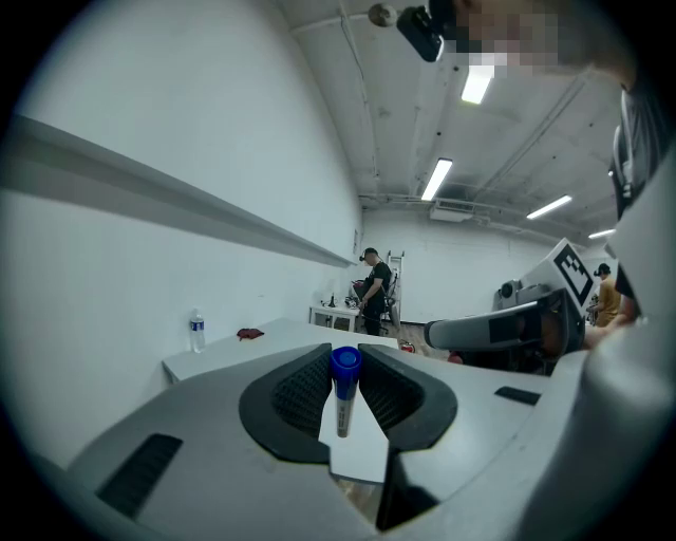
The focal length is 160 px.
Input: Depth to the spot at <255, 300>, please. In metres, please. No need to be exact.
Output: 1.0 metres
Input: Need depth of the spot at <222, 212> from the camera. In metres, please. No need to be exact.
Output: 0.7 metres
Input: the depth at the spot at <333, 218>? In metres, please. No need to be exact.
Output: 2.0 metres
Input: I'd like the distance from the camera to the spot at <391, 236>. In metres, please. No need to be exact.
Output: 4.1 metres
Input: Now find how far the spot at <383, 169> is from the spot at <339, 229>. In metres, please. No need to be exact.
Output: 1.6 metres
